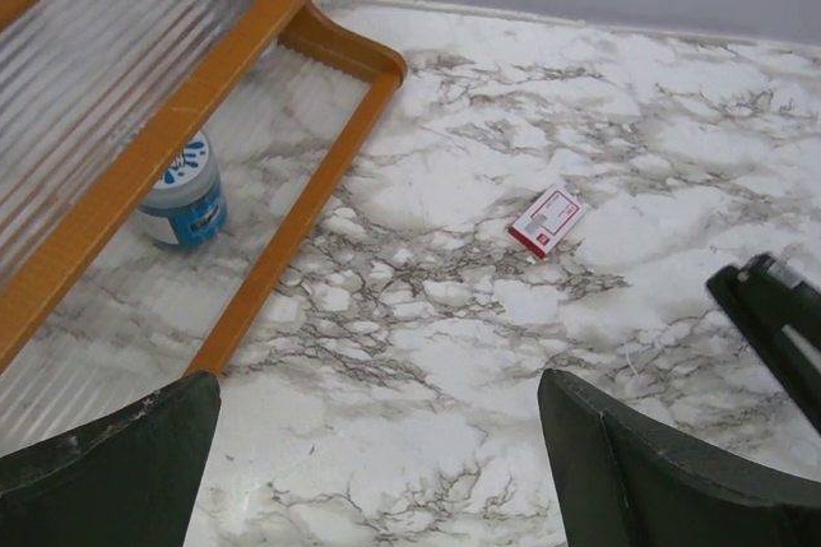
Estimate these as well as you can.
you're the gripper. is the slim black stapler at (798, 330) less than 6 inches from your fingertips? Reply YES or NO. NO
you're the gripper. is the blue jar at (182, 207) less than 5.2 inches from your fingertips? Reply YES or NO. NO
